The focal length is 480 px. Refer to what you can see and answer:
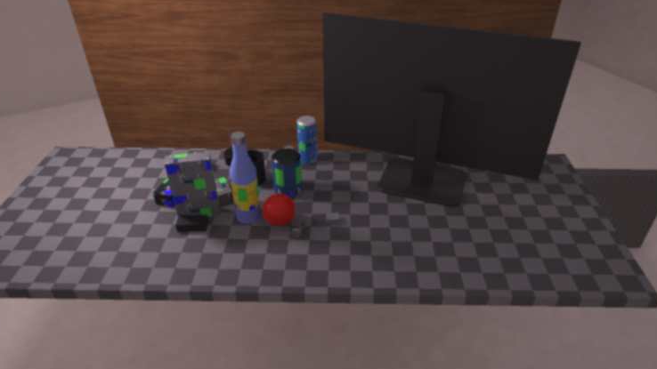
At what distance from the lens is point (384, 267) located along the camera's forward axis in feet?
3.462

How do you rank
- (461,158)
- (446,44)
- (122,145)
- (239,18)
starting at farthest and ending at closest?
1. (122,145)
2. (239,18)
3. (461,158)
4. (446,44)

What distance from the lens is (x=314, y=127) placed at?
4.319 feet

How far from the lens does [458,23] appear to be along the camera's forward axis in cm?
154.0

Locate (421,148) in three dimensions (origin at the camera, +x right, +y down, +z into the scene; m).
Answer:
(0.236, -0.092, 1.215)

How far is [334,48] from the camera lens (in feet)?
3.843

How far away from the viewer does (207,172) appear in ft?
3.677

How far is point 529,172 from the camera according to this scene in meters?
1.179

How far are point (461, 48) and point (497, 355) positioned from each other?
1.177 meters

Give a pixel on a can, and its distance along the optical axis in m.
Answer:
[287, 172], 1.205 m

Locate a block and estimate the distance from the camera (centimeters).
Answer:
(191,223), 114.4 centimeters

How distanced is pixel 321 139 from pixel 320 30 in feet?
1.348

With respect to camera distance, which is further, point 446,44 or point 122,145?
point 122,145

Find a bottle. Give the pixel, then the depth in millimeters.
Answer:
(244, 181), 1103 millimeters

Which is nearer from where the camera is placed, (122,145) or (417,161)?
(417,161)

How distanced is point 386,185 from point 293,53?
62.0 centimetres

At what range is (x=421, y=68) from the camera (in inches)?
44.23

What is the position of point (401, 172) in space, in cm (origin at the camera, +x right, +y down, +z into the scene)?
(20.1, -3.2, 132.8)

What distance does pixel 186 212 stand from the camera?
3.848 feet

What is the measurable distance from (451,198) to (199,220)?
631mm
